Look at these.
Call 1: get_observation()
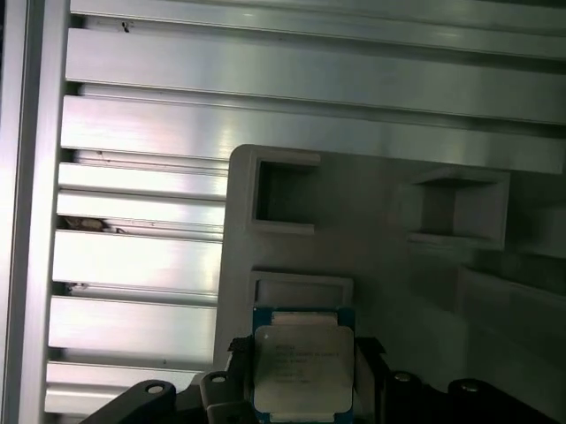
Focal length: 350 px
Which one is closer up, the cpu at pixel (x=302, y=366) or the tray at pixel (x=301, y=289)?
cpu
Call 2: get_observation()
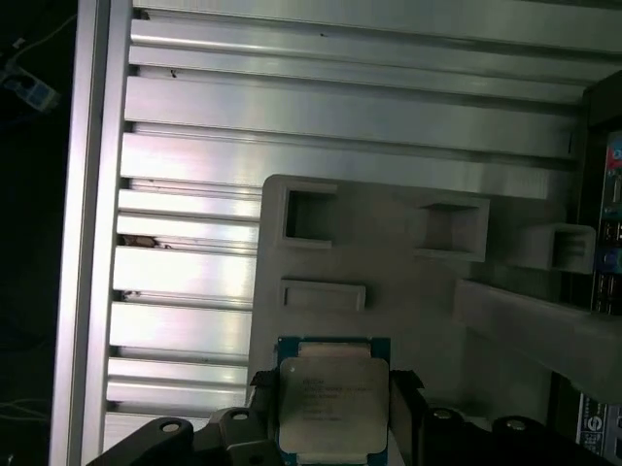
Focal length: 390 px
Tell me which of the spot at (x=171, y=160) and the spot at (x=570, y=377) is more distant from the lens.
spot at (x=171, y=160)
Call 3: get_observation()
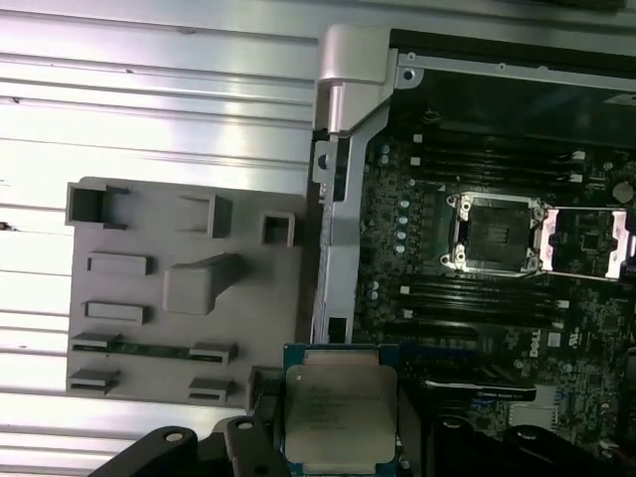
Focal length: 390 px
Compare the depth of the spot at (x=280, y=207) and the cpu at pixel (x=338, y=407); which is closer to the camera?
cpu at pixel (x=338, y=407)
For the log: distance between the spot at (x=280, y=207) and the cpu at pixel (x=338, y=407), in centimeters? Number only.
25.0
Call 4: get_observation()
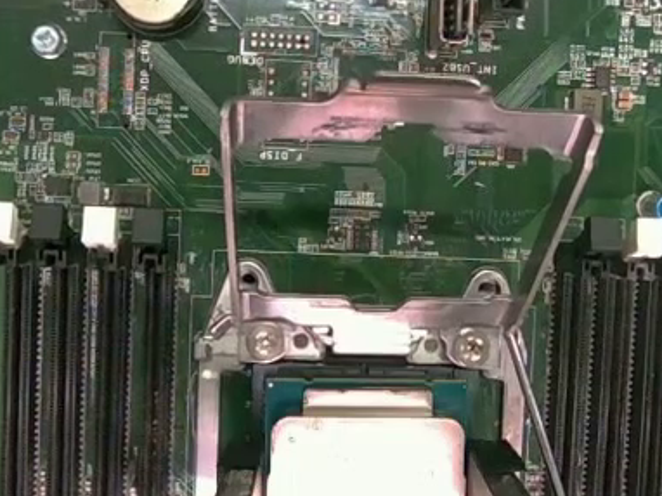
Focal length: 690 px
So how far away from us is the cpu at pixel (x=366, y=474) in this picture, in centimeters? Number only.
14.6
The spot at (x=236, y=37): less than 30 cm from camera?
yes
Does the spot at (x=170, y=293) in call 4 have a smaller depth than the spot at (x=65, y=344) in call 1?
yes
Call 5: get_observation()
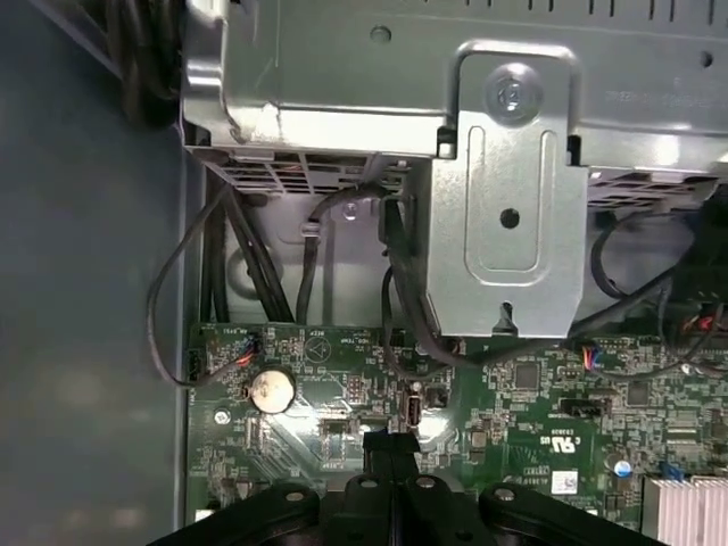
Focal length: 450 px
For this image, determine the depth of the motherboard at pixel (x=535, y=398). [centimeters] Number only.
22.4
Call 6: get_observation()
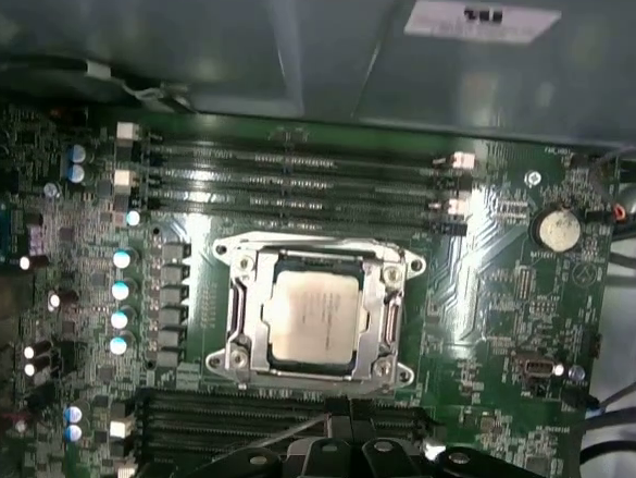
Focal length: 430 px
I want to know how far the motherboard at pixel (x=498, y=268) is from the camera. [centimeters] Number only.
21.2
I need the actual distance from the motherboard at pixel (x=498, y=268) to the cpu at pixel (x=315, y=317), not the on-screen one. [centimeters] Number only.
9.4
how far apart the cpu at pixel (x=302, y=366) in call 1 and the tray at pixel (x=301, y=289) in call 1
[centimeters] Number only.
5.5
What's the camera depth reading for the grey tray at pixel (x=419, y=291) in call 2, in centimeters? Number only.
27.0
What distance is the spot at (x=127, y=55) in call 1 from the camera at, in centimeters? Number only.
20.5
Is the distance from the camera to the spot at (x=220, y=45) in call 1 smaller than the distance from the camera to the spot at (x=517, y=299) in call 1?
no
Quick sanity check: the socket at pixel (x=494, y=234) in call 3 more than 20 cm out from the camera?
yes
